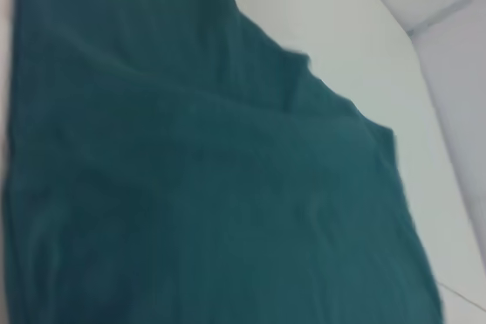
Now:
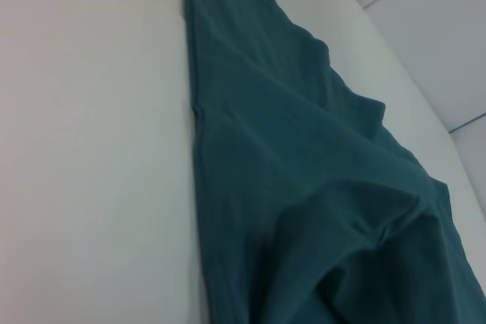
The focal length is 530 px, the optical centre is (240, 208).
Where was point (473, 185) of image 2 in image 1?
[431, 91]
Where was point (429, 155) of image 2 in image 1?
[376, 73]
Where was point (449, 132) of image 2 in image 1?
[407, 33]
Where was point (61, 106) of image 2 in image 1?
out of view
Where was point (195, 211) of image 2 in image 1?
[20, 287]
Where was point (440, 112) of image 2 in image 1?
[398, 11]
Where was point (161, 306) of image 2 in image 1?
out of view
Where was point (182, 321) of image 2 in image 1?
out of view
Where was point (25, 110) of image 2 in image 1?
out of view
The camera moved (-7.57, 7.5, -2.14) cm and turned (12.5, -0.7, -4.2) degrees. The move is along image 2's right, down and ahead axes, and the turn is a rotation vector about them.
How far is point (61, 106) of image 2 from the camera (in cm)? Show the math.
Match in image 1: out of view, so can't triangulate
Depth by eye ≈ 20.0 cm
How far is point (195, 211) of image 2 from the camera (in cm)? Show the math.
Match in image 1: (20, 287)
Lens distortion: small
Corrected for the turn = (20, 287) rotated by (-12.5, 0.7, 4.2) degrees = (6, 393)
Disparity in x = 6 - 195 = -189 px
Pixels from centre = 6 - 240 = -234 px
Depth = (focal length × move right - pixels from centre × move ahead) / disparity = (530 × (-7.57) - (-234) × (-2.14)) / (-189) = (-4012.1 - 500.76) / (-189) = -4512.86 / (-189) = 23.9 cm
